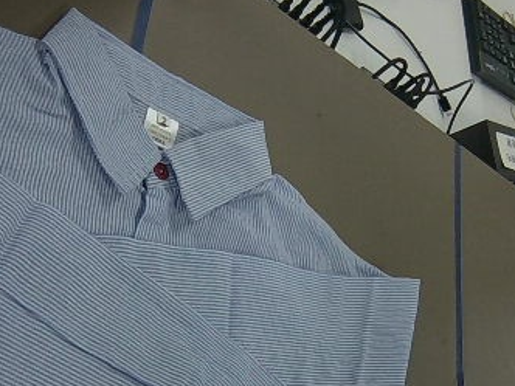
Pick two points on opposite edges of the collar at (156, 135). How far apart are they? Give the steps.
Real size ≈ 15.3 cm
Edge pixels: (60, 78), (246, 190)
Size in pixels = √((246 − 60)² + (190 − 78)²) = 217 px
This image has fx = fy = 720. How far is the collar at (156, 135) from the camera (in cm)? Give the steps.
Distance from the camera = focal length × real size / size in pixels = 720 × 15.3 / 217 = 50.8 cm
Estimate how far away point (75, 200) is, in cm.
44.2
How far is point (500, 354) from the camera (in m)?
0.759
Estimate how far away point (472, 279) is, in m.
0.752
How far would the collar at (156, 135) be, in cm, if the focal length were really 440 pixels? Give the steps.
Distance from the camera = focal length × real size / size in pixels = 440 × 15.3 / 217 = 31.0 cm
